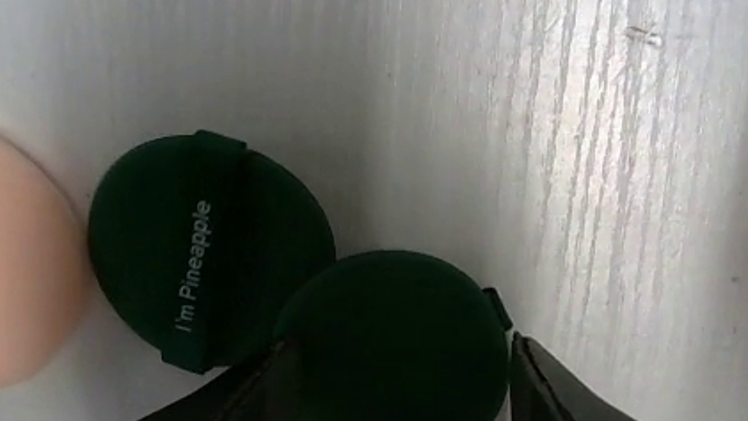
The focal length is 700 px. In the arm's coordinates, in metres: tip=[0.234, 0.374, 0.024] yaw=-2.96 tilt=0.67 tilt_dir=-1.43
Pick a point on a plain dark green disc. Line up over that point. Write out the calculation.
Plain dark green disc: pixel (389, 343)
Spot straight below the gripper: (404, 350)
Error right in the image ≈ -0.003 m
Error up in the image ≈ 0.003 m
Image right, in the arm's axes = (cos(yaw), sin(yaw)) = (cos(-2.96), sin(-2.96)) = (-0.984, -0.181)
Image up, in the arm's axes = (-sin(yaw), cos(yaw)) = (0.181, -0.984)
Move = error right * image right + error up * image up = -0.003 * (-0.984, -0.181) + 0.003 * (0.181, -0.984) = (0.003, -0.002) m
Target = tip + move = (0.234, 0.374) + (0.003, -0.002) = (0.237, 0.372) m
Length of the move = sqrt(0.003^2 + (-0.002)^2) = 0.004 m
Lined up to begin with (within 0.02 m)? 0.004 < 0.02, so yes
